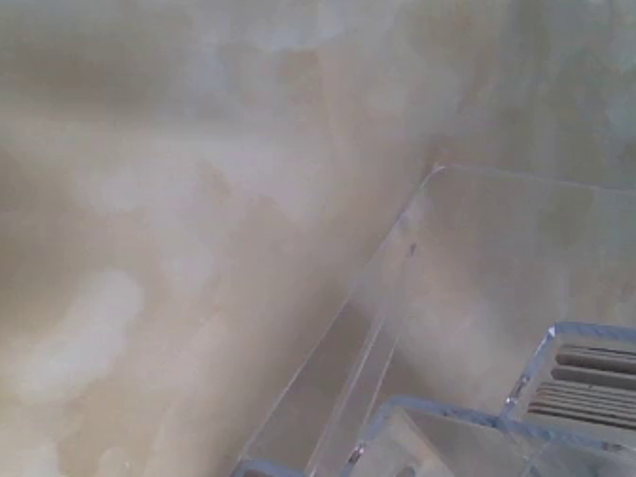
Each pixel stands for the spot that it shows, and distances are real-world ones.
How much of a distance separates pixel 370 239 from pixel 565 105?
0.265 feet

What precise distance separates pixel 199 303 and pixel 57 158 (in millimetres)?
39

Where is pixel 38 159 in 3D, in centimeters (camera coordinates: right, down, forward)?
(-4.2, -1.2, 11.0)

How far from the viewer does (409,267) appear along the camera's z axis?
17.7cm

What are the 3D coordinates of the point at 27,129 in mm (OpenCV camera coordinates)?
(-43, -16, 108)

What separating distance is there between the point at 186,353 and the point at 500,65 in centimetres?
10.5

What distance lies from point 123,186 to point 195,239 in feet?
0.058

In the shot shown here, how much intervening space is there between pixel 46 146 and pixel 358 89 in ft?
0.221

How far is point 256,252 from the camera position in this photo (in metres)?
0.143

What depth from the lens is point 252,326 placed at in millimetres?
146

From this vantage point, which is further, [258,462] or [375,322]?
[375,322]

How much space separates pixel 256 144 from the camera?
138 mm

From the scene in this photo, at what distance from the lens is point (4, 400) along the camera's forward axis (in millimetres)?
113

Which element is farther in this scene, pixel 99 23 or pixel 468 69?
pixel 468 69

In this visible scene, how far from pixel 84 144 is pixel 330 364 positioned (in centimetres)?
7.6

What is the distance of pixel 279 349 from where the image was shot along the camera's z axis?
0.153 metres

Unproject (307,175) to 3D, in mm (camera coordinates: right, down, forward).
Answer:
(-2, -12, 149)

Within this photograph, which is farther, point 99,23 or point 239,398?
point 239,398

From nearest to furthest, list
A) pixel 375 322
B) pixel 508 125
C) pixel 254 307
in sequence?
pixel 254 307, pixel 375 322, pixel 508 125

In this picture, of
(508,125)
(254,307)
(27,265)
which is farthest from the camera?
(508,125)

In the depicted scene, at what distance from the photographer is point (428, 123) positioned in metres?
0.171

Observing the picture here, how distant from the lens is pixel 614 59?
0.224 m

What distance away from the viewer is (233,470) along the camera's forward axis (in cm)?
15.0
